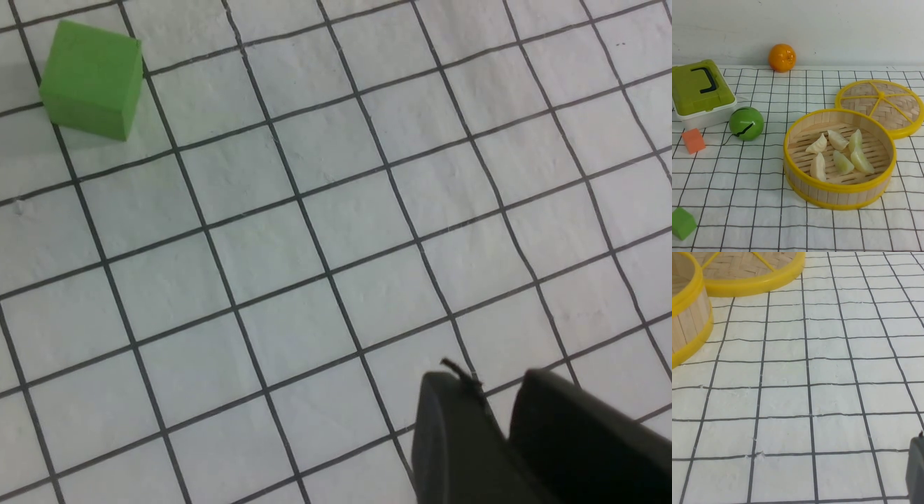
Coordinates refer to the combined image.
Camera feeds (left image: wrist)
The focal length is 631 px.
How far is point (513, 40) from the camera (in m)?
0.343
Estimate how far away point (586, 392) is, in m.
0.293
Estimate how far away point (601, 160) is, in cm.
34.0
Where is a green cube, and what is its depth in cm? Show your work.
Position in the image: (92, 78)
Edges: (79, 130), (104, 30)
Apparent size = √((104 - 79)² + (130 - 30)²) = 103 px
Physical size ≈ 4.6 cm
Depth = focal length · physical size / apparent size = 631 · 4.6 / 103 = 28.2 cm
